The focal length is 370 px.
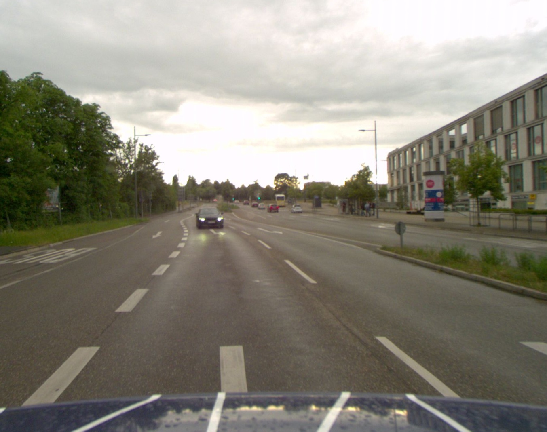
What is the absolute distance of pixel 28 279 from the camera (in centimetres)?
873

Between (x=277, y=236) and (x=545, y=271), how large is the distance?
12.2 meters

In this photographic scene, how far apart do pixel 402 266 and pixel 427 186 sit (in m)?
24.2

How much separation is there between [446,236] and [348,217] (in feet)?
80.1

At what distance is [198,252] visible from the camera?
511 inches

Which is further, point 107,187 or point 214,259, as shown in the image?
point 107,187

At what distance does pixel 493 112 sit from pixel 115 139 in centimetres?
4914

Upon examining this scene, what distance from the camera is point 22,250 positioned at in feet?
44.0

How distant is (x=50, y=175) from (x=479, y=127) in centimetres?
5652

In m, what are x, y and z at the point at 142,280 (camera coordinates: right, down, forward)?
(-3.12, 1.51, 8.27)

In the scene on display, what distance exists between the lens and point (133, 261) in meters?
11.0

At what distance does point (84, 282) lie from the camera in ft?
26.6

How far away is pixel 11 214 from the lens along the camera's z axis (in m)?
20.7

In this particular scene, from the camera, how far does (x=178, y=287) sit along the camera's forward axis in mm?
7550

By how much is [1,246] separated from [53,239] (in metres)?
2.48

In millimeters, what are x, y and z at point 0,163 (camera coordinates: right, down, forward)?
(-17270, -3289, 20892)

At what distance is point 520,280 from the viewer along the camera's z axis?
7.30 metres

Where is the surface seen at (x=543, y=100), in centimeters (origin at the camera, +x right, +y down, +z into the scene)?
(2897, -1265, 4476)

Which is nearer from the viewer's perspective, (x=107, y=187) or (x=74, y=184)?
(x=74, y=184)

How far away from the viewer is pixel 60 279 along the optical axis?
28.4 feet

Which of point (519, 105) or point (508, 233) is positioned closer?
point (508, 233)

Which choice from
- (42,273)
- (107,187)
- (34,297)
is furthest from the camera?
(107,187)

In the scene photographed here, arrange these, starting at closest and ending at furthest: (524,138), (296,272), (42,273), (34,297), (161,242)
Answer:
(34,297), (296,272), (42,273), (161,242), (524,138)
